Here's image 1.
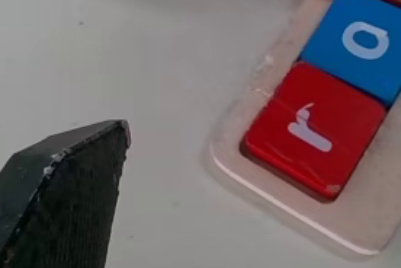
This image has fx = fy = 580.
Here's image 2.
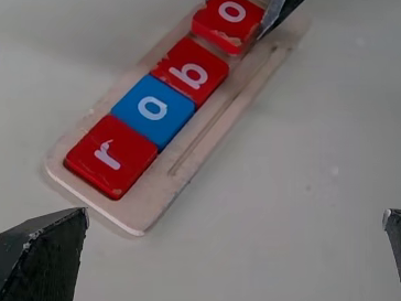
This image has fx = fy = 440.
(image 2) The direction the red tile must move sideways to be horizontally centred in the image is right.
